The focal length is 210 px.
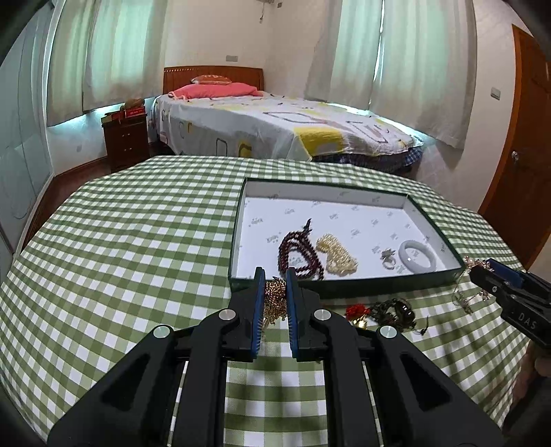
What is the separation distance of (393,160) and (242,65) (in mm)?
2312

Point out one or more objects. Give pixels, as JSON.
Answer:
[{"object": "gold chain", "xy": [274, 300]}]

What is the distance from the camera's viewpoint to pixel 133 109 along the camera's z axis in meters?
1.440

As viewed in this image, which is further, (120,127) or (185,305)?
(120,127)

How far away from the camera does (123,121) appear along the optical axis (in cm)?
139.3

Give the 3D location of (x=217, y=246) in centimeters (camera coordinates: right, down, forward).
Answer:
(-7.3, 3.0, 26.0)

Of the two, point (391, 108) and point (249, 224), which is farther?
point (391, 108)

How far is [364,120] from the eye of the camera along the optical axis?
1242 mm

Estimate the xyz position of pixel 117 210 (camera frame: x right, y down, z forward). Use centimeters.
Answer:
(-27.8, -2.1, 29.7)

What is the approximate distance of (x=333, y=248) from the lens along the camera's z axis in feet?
0.842

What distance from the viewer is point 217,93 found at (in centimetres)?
171.3

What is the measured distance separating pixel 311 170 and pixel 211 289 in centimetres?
40.5

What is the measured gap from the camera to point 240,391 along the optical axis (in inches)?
5.00

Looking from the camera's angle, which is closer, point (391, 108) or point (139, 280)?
point (139, 280)

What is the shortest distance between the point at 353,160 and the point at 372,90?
1.290m

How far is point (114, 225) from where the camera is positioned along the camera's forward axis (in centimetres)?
26.5

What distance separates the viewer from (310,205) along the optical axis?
1.170 feet

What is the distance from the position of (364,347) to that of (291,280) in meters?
0.050
